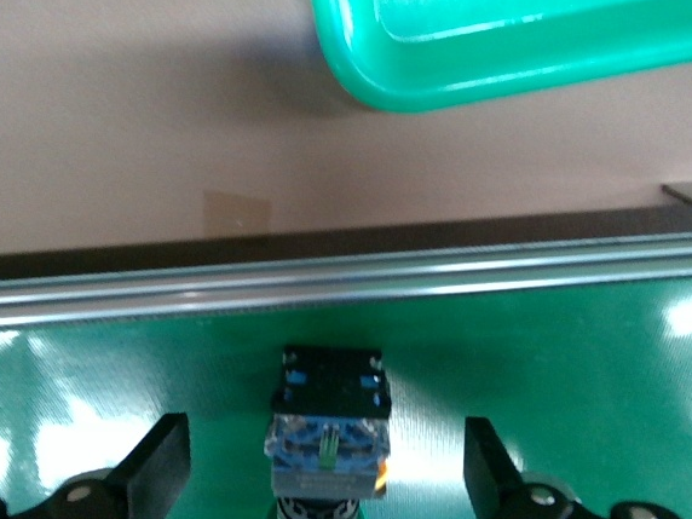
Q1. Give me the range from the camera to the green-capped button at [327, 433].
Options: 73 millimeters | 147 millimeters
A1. 147 millimeters

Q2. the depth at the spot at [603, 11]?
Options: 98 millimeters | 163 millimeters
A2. 163 millimeters

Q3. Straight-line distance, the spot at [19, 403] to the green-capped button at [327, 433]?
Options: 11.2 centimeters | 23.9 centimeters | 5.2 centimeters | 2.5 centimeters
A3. 11.2 centimeters

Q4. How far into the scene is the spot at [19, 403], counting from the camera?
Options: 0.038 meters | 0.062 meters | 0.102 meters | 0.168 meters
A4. 0.168 meters

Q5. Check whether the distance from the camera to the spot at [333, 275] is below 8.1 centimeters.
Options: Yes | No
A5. No

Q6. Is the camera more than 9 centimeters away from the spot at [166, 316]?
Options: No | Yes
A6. Yes

